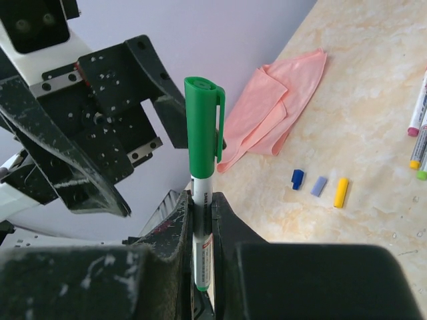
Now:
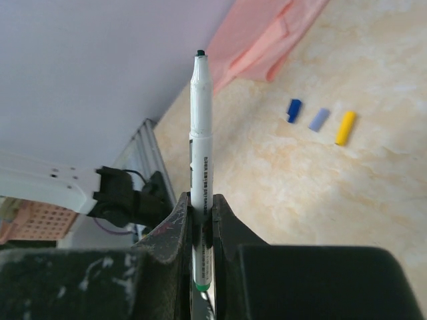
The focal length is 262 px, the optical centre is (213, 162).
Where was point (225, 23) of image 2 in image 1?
[236, 108]
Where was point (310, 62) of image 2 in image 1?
[307, 138]
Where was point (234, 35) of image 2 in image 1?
[244, 117]
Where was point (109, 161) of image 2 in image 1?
[135, 231]
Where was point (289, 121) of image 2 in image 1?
[293, 188]
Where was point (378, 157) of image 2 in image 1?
[371, 217]
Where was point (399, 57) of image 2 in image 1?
[377, 133]
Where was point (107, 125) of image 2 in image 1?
[135, 196]
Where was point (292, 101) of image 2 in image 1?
[294, 170]
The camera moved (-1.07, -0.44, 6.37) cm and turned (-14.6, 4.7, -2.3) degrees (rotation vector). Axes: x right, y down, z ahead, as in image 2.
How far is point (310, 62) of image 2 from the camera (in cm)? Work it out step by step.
Match in image 1: (307, 138)
Lens distortion: small
Without the rotation = (307, 138) rotated by (14.6, -4.7, 2.3) degrees = (290, 73)
Disparity in x = 290 − 310 = -20 px
Pixels from centre = 290 − 213 = 77 px
Depth = (focal length × move right − pixels from centre × move ahead) / disparity = (262 × (-1.07) − 77 × 6.37) / (-20) = (-280.34 − 490.49) / (-20) = -770.83 / (-20) = 38.5 cm
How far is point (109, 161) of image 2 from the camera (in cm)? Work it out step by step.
Match in image 1: (135, 231)
Lens distortion: small
Without the rotation = (135, 231) rotated by (14.6, -4.7, 2.3) degrees = (112, 160)
Disparity in x = 112 − 109 = 3 px, too small to triangulate
Estimated depth ≈ 79.0 cm
